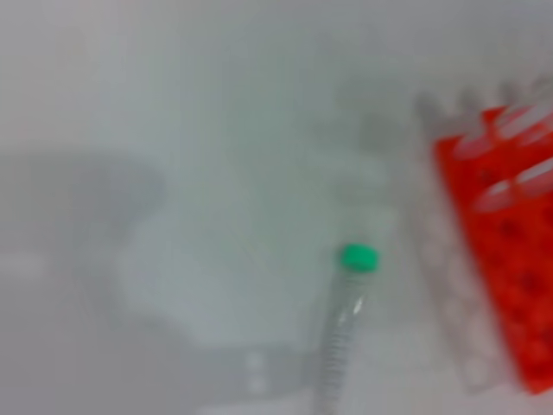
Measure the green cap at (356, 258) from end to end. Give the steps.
Physical span ≈ 2.4 cm
Opposite edges: (340, 258), (378, 258)
Span in the image = 378 − 340 = 38 px
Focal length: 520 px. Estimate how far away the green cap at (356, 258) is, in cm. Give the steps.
Distance = focal length × physical span ÷ span in the image = 520 × 2.4 ÷ 38 = 32.8 cm
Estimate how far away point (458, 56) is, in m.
0.393
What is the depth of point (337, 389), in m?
0.298
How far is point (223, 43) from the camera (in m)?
0.329
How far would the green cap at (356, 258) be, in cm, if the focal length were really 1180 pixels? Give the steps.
Distance = focal length × physical span ÷ span in the image = 1180 × 2.4 ÷ 38 = 74.5 cm
